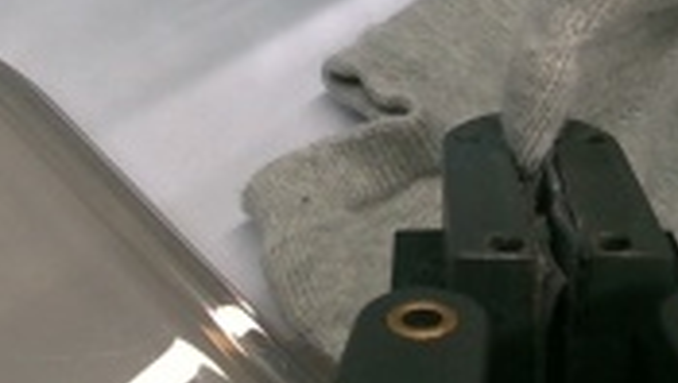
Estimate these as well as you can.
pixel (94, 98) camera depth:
15.7cm
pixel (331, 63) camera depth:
16.6cm
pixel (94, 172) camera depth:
14.6cm
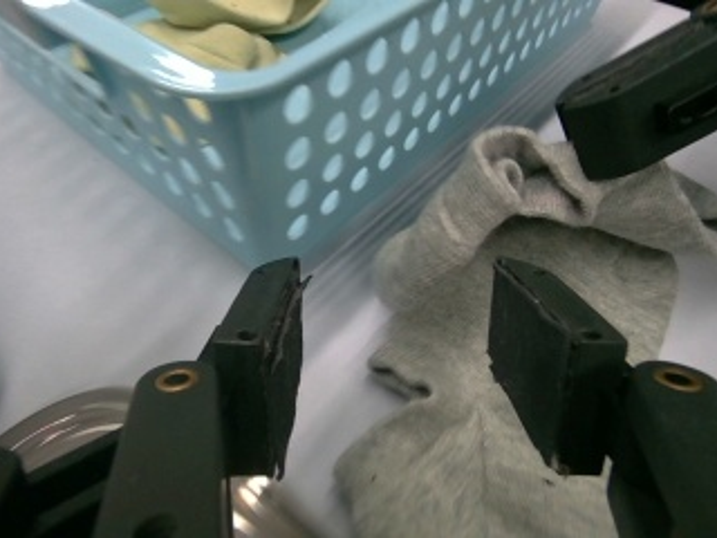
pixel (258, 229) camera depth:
14.1cm
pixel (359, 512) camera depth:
11.9cm
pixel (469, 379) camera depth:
14.2cm
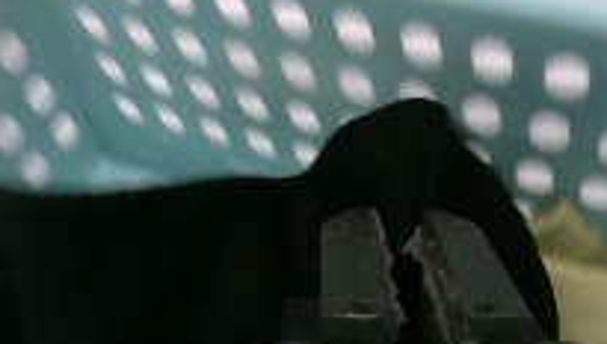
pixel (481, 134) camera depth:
14.7cm
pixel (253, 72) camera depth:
16.4cm
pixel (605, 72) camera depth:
12.2cm
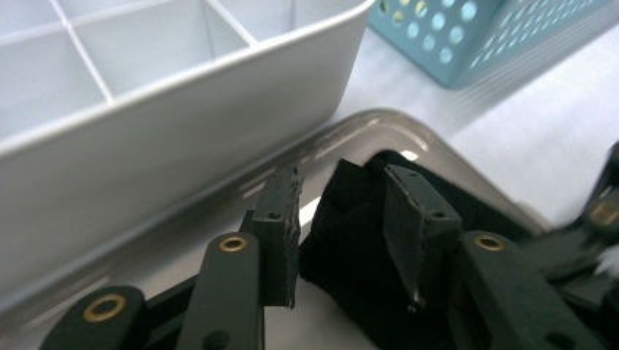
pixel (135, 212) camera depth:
13.1cm
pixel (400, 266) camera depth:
8.8cm
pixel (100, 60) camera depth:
15.0cm
